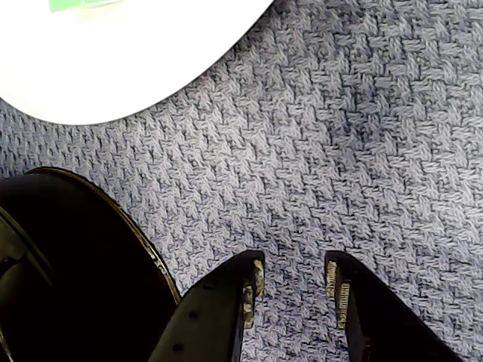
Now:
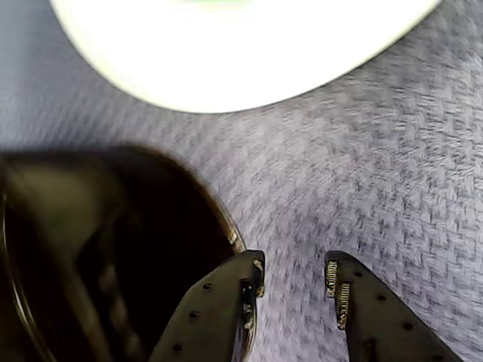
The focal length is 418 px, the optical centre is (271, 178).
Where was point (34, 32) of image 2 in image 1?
out of view
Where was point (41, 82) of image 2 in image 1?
out of view
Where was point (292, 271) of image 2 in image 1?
hidden
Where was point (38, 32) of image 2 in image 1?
out of view
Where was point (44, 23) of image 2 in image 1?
out of view
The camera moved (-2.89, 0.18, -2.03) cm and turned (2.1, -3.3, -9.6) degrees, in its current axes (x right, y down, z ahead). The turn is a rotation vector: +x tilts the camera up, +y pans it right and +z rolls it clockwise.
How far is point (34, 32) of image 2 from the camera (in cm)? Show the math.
In image 1: out of view, so can't triangulate
Depth ~ 23.9 cm
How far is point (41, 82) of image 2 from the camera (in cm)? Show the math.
In image 1: out of view, so can't triangulate
Depth ~ 24.5 cm
